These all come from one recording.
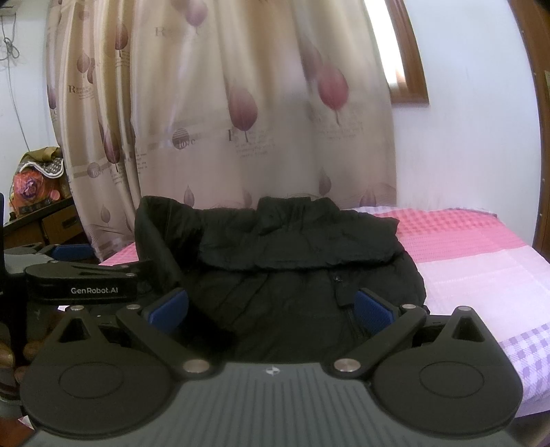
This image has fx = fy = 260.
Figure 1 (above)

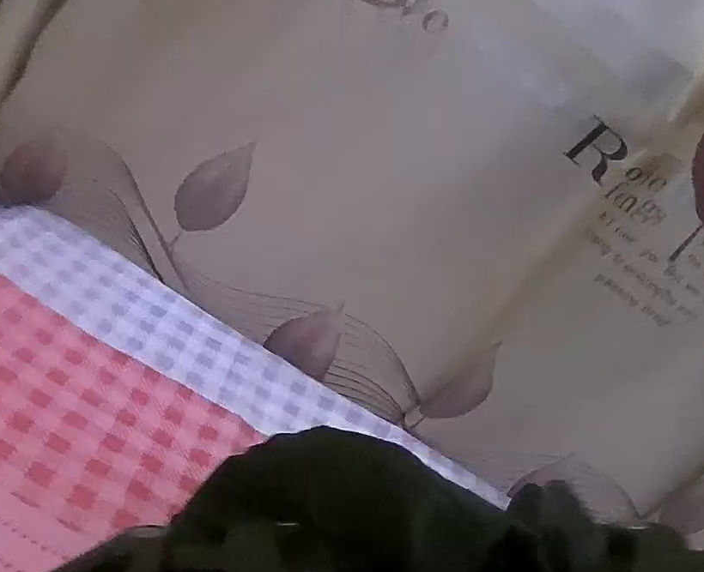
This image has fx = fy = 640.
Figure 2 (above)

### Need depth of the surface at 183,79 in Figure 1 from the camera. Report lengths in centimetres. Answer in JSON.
{"answer_cm": 73.9}

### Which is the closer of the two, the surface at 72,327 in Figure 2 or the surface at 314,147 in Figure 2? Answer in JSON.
{"answer": "surface at 72,327 in Figure 2"}

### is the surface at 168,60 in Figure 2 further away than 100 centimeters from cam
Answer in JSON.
{"answer": false}

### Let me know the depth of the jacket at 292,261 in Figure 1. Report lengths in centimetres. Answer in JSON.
{"answer_cm": 46.3}

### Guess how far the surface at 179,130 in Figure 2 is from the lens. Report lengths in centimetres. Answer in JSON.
{"answer_cm": 49.4}

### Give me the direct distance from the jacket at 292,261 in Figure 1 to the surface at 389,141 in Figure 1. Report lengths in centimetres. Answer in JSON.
{"answer_cm": 47.9}

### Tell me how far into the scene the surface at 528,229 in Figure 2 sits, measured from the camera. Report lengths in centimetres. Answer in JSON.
{"answer_cm": 47.2}

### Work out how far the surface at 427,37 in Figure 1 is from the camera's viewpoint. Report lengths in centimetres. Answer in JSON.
{"answer_cm": 50.6}

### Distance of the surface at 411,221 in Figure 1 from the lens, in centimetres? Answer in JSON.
{"answer_cm": 62.7}

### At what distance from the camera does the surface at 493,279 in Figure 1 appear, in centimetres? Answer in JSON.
{"answer_cm": 32.8}

